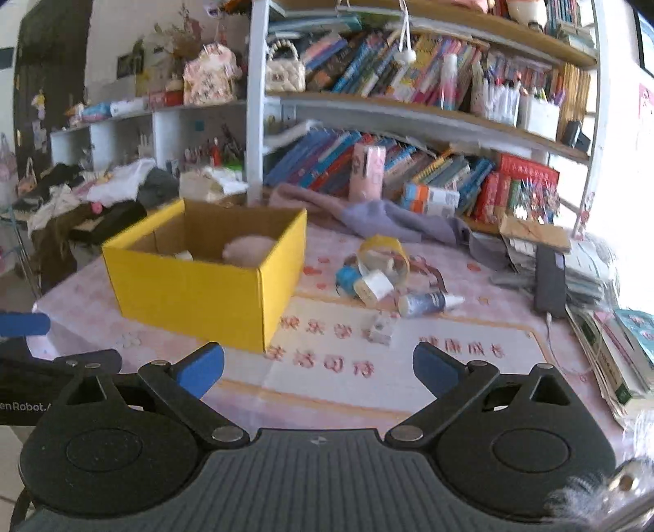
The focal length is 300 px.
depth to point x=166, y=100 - 31 inches
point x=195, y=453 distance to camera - 2 inches
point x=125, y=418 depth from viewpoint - 2 inches
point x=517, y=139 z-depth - 25 inches
